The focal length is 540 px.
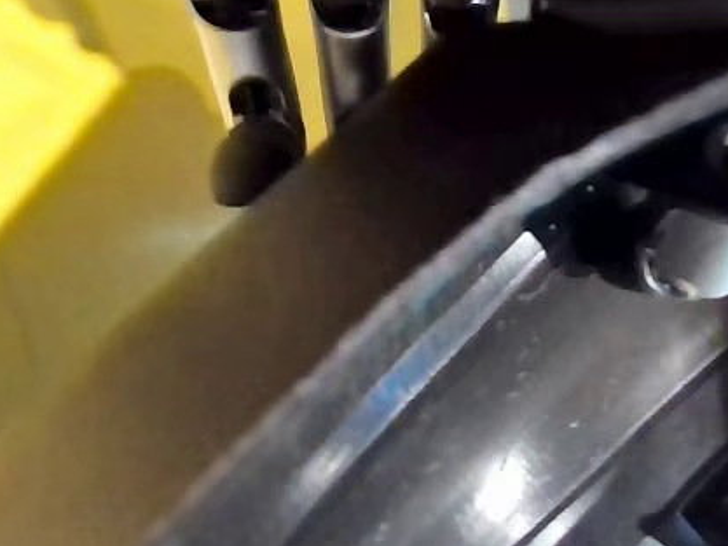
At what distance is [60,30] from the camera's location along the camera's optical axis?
16.8 cm

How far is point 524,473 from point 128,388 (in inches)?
3.67

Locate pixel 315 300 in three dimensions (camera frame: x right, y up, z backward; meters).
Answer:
(-0.006, -0.003, -0.065)

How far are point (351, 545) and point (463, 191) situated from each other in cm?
8.1

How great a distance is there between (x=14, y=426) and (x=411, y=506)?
73mm

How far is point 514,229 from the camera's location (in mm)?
62

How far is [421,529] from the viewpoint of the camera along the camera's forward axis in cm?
11.9

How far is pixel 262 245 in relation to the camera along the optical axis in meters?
0.08

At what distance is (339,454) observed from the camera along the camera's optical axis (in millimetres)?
96

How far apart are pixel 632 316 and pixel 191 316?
0.290 ft

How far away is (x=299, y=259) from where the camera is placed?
7.2cm

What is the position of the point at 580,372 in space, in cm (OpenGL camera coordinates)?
(5.0, -2.3, -12.1)

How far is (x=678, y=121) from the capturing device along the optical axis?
52 mm

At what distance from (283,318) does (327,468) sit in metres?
0.04

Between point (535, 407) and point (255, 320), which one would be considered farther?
point (535, 407)

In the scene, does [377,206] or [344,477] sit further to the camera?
[344,477]

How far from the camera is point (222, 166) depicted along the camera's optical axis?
0.395ft

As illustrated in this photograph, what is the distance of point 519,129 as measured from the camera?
0.06 metres

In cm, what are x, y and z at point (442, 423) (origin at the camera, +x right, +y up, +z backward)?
(1.6, -3.1, -11.1)

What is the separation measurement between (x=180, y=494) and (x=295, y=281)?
2.7cm

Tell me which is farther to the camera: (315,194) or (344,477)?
(344,477)
